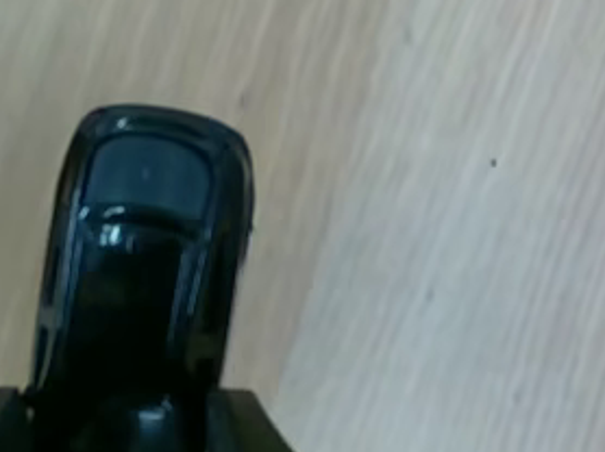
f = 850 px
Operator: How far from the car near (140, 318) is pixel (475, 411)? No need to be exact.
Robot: 9 centimetres
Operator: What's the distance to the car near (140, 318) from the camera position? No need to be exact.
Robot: 12 centimetres
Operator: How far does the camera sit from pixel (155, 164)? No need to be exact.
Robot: 11 centimetres
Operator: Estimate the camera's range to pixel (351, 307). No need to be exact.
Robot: 17 centimetres
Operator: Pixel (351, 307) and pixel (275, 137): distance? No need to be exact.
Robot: 4 centimetres
